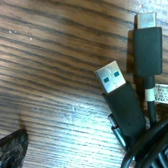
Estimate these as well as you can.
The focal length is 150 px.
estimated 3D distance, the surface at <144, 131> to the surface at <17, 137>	3 in
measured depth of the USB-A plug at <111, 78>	3 in
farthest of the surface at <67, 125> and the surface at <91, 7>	The surface at <67, 125>
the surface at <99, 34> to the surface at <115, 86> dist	1 in
